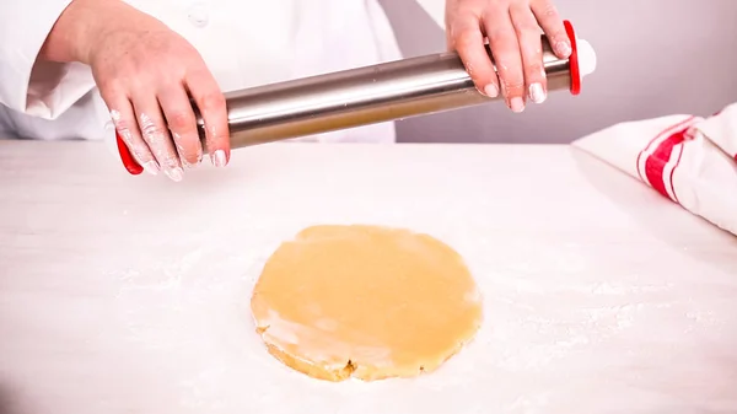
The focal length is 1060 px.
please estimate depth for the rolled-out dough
Close to 35.9 in.
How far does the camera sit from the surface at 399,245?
The surface at 399,245 sits about 38.5 in away.
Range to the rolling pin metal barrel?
That's 35.2 in.
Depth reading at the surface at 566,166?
Roughly 44.3 in.
